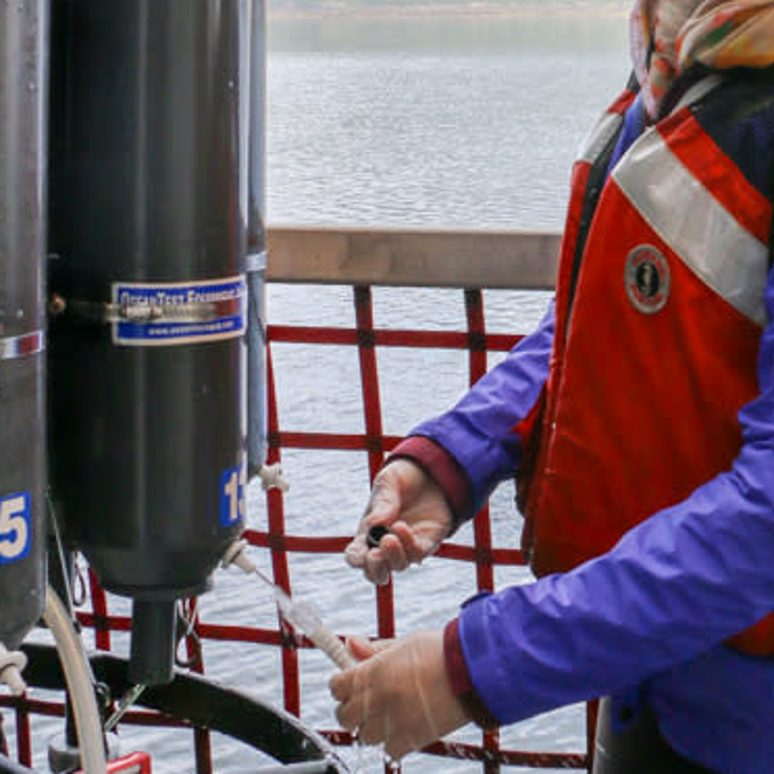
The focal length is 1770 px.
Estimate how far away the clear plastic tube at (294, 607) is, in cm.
130.4
